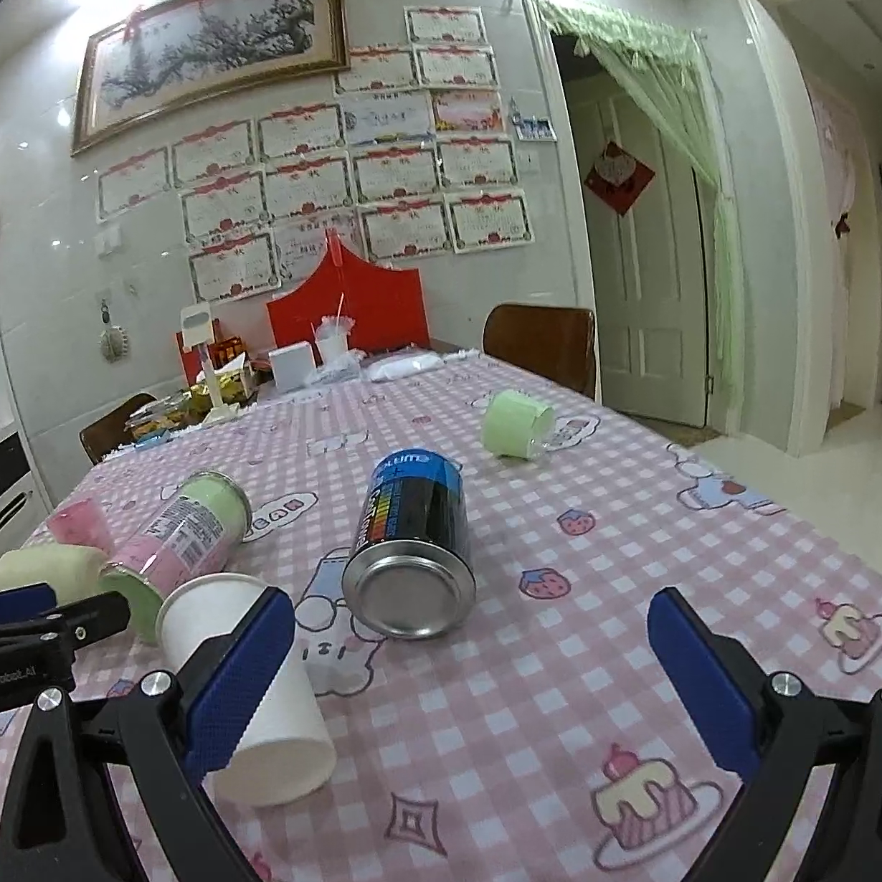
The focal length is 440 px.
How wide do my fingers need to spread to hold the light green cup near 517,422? The span of the light green cup near 517,422 from edge to edge is 0.055 metres.
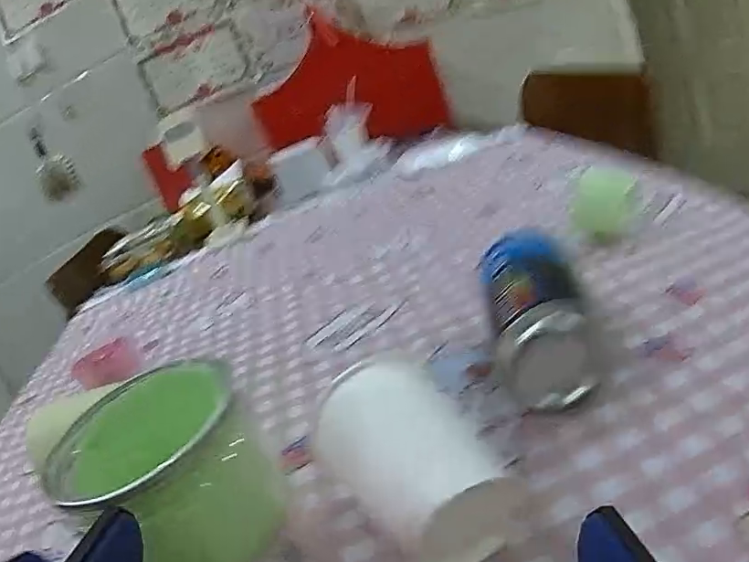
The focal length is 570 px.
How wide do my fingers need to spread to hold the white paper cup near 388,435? The span of the white paper cup near 388,435 from edge to edge is 0.058 metres.
